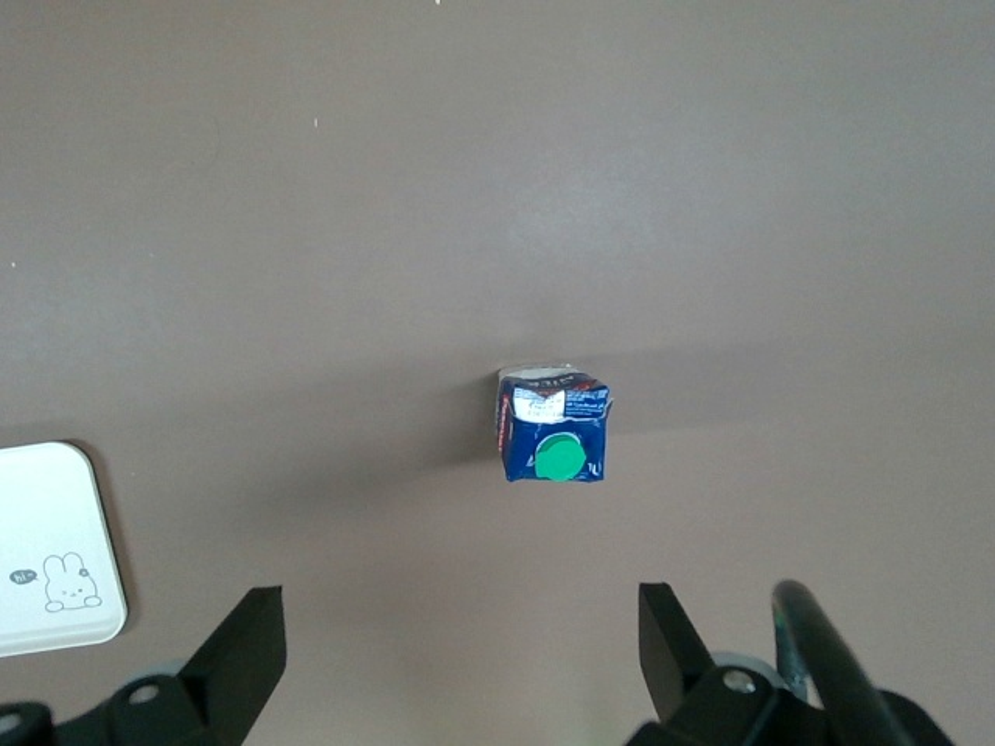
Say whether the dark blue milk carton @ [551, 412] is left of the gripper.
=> No
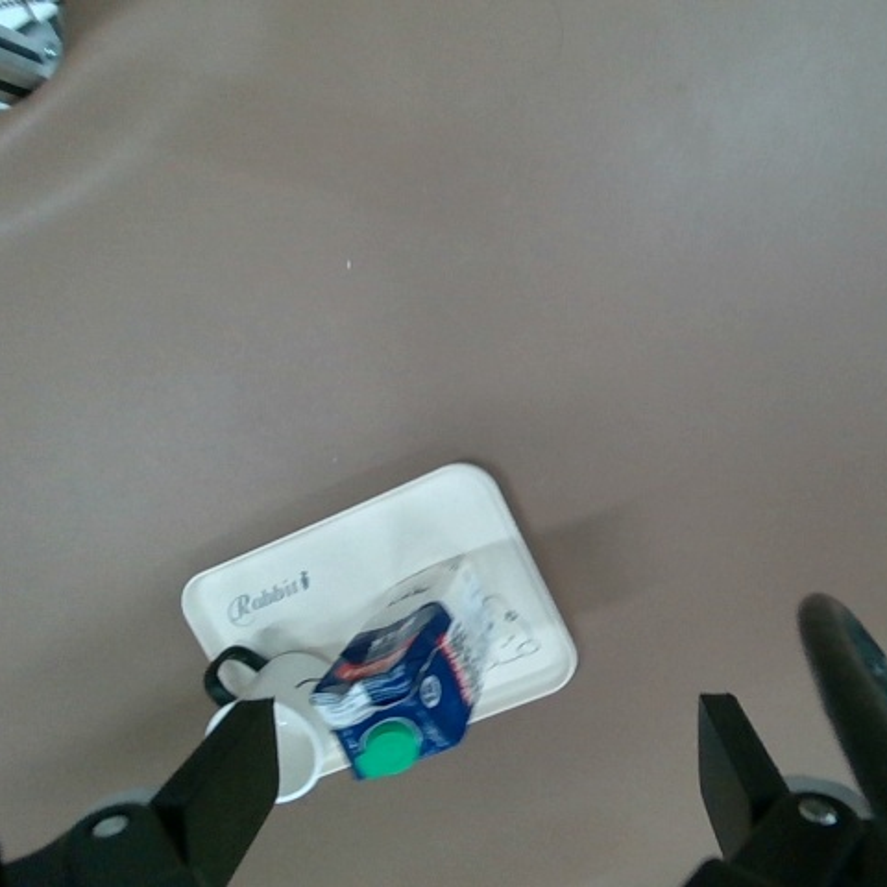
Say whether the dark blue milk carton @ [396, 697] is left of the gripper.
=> Yes
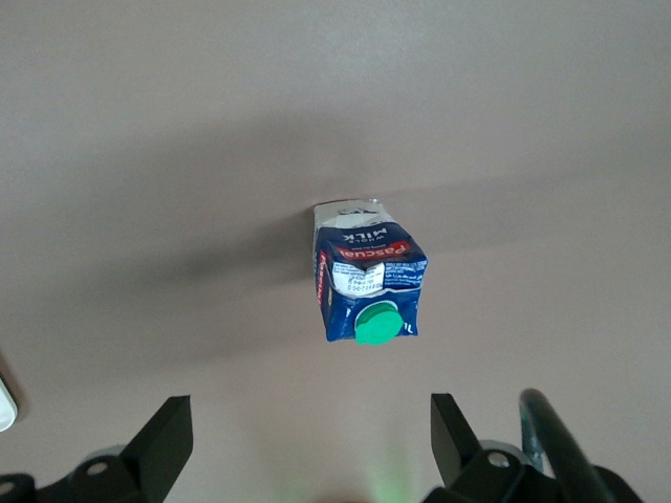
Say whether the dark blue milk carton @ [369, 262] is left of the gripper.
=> No
